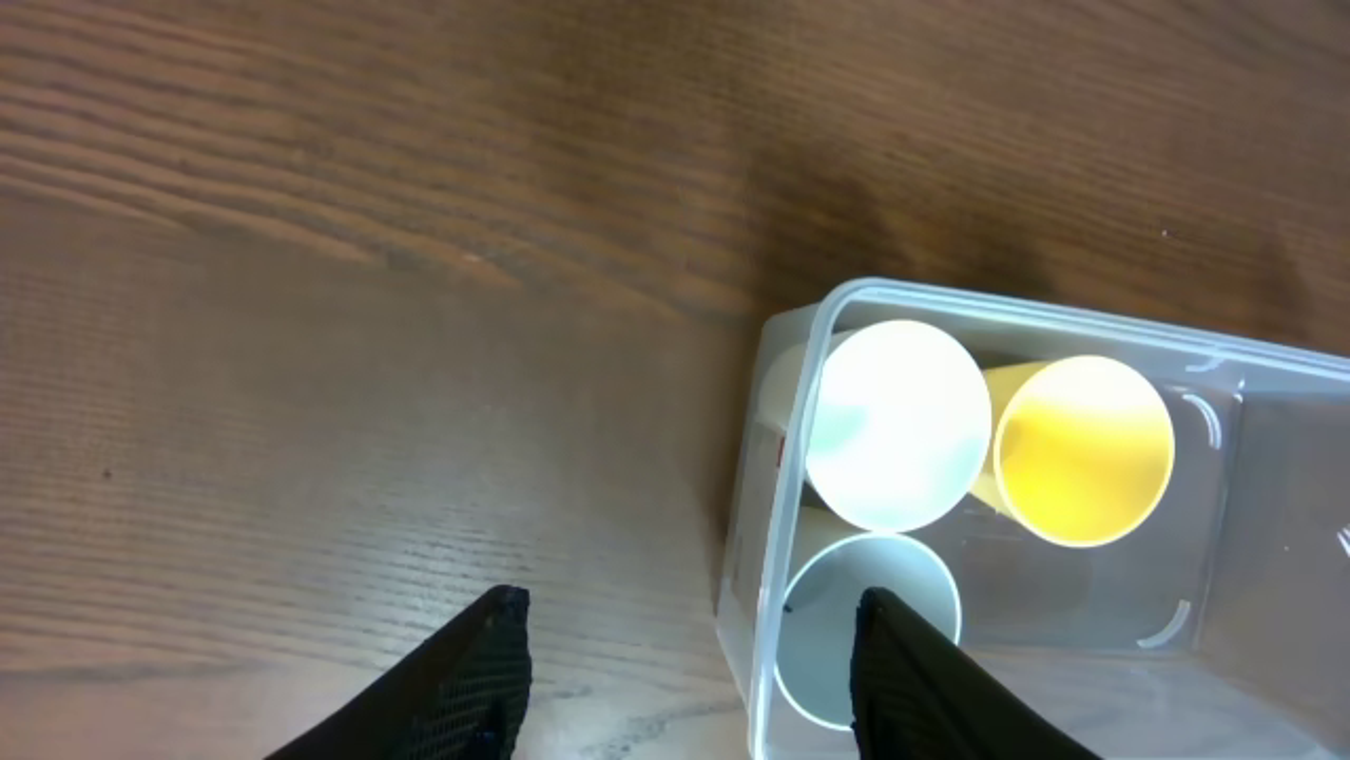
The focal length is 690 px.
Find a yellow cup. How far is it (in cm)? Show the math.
Position in the image: (1076, 473)
Endpoints: (1065, 545), (1085, 356)
Apparent size = √((1085 - 1065)² + (545 - 356)²) = 190 px
Actual size ≈ 7.4 cm
Distance from the camera = focal length × actual size / apparent size = 690 × 7.4 / 190 = 26.9 cm
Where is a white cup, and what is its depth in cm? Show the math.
Position in the image: (897, 444)
Endpoints: (881, 531), (921, 324)
Apparent size = √((921 - 881)² + (531 - 324)²) = 211 px
Actual size ≈ 7.8 cm
Distance from the camera = focal length × actual size / apparent size = 690 × 7.8 / 211 = 25.5 cm
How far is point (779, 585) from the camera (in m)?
0.232
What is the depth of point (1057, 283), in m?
0.360
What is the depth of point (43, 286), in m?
0.270
